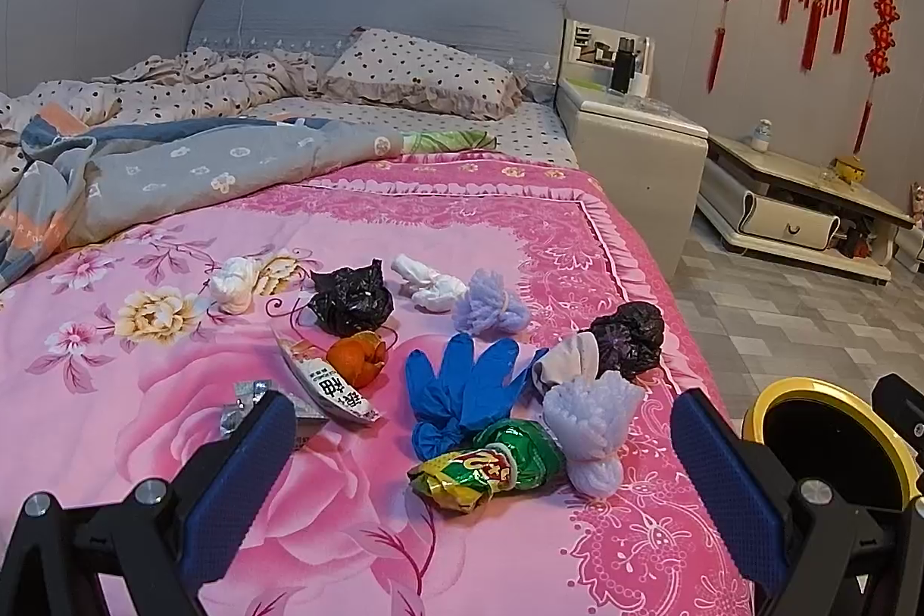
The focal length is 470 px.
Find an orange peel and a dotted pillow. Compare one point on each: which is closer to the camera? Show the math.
Orange peel: pixel (357, 358), depth ≈ 34.9 cm
Dotted pillow: pixel (423, 72), depth ≈ 173.4 cm
Compare the depths: 34.9 < 173.4
Answer: orange peel
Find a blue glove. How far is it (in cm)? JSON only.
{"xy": [461, 383], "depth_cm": 33.2}
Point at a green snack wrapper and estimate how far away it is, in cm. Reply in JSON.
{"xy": [491, 462], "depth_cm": 24.3}
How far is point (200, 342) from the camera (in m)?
0.369
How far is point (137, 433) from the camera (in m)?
0.254
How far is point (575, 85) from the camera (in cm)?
184.7
